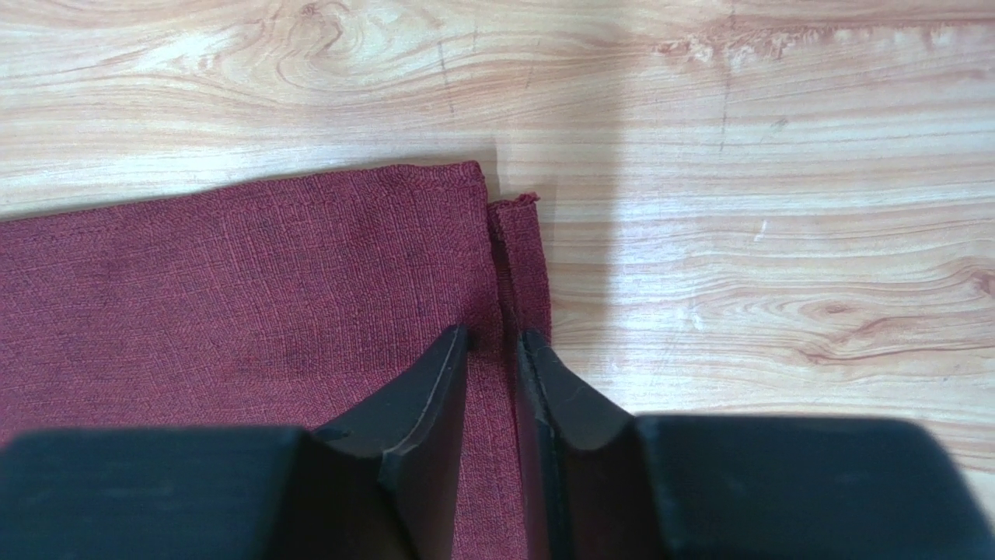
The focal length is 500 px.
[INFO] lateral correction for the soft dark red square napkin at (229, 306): left
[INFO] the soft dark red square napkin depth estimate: 16 cm
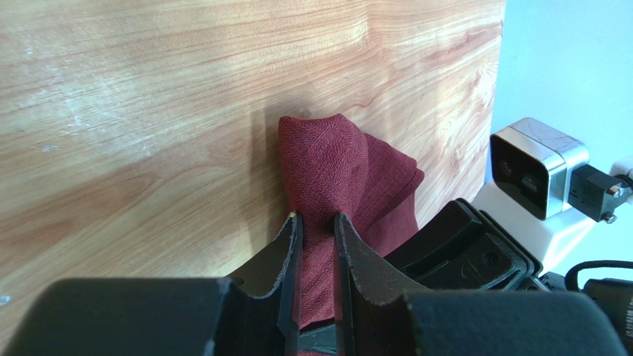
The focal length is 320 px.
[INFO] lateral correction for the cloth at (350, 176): right
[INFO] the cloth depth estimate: 17 cm
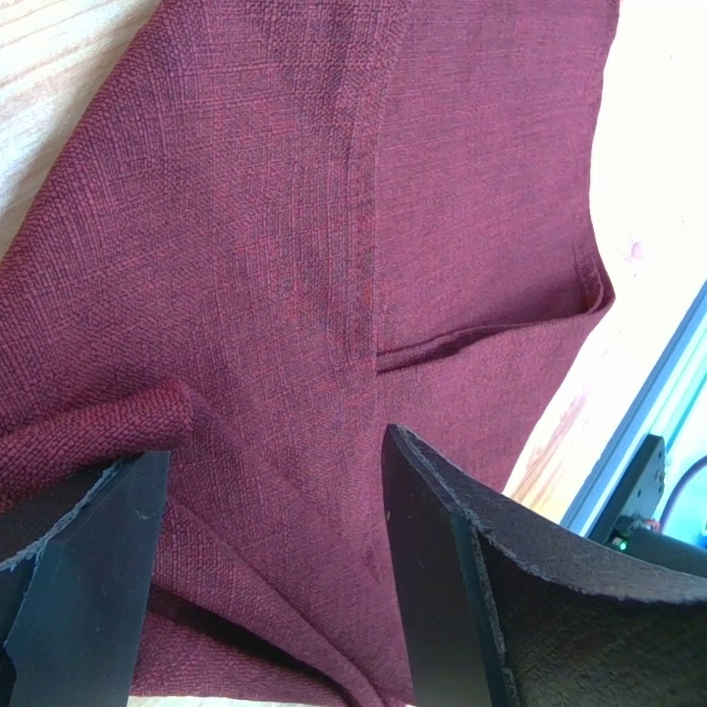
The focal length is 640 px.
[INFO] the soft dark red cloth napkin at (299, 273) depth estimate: 18 cm
